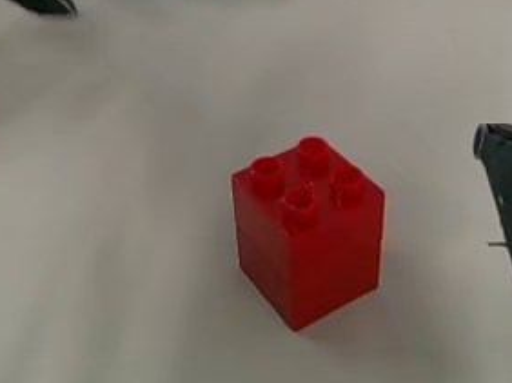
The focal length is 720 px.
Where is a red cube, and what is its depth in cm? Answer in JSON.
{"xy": [311, 213], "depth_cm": 18.7}
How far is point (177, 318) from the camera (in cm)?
21.1
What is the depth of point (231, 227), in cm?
24.1
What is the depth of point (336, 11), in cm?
36.4
